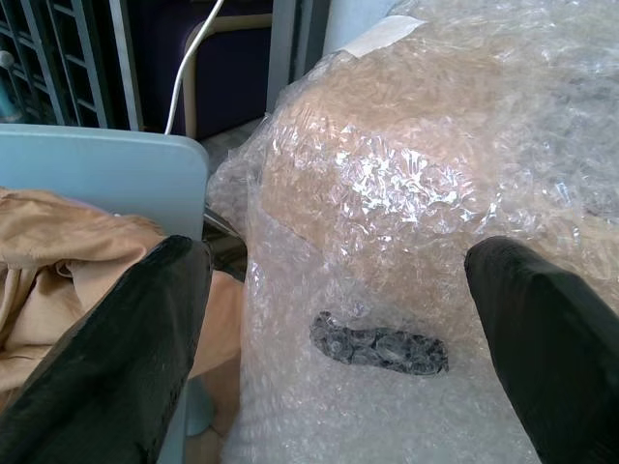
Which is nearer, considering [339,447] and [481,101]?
[481,101]

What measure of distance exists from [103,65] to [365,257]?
1.317 meters

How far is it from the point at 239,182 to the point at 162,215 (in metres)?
0.358

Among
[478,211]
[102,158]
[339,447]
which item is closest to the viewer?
[478,211]

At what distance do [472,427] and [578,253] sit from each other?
0.226 ft

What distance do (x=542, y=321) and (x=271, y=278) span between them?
122 mm

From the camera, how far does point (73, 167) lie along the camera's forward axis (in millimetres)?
465

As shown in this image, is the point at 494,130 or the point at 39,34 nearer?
the point at 494,130

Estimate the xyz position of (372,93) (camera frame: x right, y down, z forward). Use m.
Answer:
(0.022, -0.047, 0.138)

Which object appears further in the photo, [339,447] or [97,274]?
[97,274]

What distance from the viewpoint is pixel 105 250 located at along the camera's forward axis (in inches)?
11.47

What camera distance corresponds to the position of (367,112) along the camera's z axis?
5.35 inches

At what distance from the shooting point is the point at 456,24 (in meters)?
0.142

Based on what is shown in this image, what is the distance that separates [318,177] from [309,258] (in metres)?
0.033

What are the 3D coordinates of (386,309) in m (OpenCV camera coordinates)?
(0.027, 0.029, 0.138)

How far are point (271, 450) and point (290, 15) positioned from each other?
69.5 cm

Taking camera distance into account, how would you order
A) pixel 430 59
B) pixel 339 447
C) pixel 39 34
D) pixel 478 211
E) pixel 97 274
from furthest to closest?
pixel 39 34
pixel 97 274
pixel 339 447
pixel 430 59
pixel 478 211

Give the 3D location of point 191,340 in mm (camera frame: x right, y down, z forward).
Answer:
(-27, 26, 91)

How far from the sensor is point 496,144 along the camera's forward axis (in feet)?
0.374

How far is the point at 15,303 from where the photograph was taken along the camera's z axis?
1.039ft

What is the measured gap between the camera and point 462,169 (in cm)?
11.6

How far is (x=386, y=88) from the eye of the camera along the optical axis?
0.137 meters

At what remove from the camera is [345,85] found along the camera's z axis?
14.5cm
